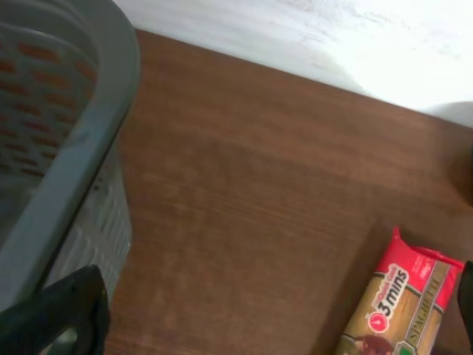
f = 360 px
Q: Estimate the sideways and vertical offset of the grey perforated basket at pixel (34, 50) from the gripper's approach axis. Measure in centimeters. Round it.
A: 16 left; 3 up
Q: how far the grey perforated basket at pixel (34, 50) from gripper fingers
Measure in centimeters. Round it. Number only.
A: 23
